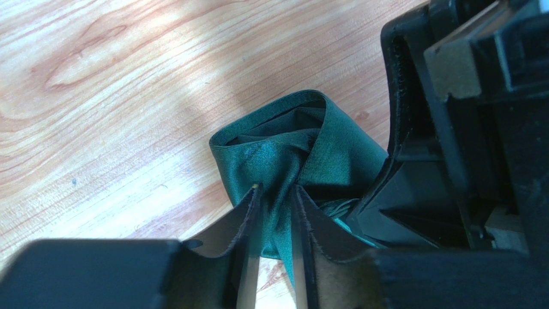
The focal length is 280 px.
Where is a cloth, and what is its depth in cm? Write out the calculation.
Position in the image: (298, 144)
Opposite edges: (233, 122), (340, 216)
Size in pixels = √((340 − 233)² + (216 − 122)²) = 142 px
True size ≈ 7.6 cm
Distance = focal length × true size ÷ size in pixels = 280 × 7.6 ÷ 142 = 15.0 cm
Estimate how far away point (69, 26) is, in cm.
13.3
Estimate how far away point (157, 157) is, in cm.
15.0
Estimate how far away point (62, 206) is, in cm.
14.3
